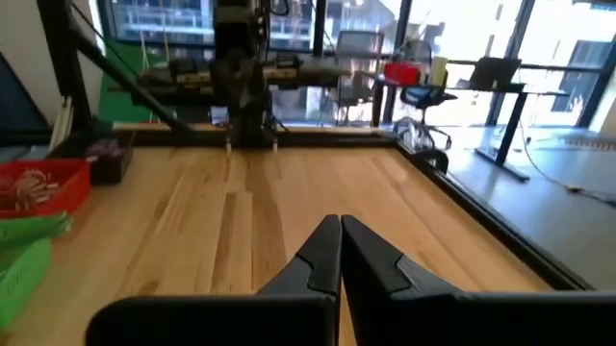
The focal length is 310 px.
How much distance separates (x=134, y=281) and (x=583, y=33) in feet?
16.25

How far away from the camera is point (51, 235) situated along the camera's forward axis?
0.976 ft

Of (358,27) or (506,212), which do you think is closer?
(506,212)

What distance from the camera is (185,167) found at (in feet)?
2.03

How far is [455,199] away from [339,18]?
3.13 m

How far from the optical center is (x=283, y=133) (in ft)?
2.64

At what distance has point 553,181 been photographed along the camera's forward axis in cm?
281.1

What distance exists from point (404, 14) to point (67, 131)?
3.43 meters

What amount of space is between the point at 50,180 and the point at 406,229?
54.5 centimetres

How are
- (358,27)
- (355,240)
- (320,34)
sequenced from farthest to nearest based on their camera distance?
(358,27)
(320,34)
(355,240)

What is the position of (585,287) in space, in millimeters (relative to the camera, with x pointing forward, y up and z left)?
(368, -136, -323)

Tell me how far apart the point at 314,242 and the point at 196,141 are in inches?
27.61

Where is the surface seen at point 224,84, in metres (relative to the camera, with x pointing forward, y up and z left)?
(0.414, 0.120, 0.119)

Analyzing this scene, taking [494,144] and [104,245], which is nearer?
[104,245]

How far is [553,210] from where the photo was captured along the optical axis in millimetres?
2320

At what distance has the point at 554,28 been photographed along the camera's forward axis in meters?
3.52

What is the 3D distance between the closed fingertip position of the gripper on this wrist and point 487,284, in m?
0.36

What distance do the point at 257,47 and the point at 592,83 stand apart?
497.8cm

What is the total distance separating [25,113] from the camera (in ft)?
8.77

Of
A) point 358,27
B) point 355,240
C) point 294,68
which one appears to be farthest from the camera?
point 358,27

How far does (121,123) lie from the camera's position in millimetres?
801

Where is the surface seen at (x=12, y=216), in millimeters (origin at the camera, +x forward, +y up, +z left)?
(342, -48, 334)

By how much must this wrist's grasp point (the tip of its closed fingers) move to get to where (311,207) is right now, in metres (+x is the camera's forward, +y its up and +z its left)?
(0.410, -0.037, 0.015)

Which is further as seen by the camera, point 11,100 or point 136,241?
point 11,100

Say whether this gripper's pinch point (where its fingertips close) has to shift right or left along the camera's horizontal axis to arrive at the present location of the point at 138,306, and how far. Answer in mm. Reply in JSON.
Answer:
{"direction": "left", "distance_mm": 30}

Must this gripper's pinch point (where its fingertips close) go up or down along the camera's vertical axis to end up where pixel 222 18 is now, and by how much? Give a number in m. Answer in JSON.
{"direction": "up", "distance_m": 0.224}

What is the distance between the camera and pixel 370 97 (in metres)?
3.06
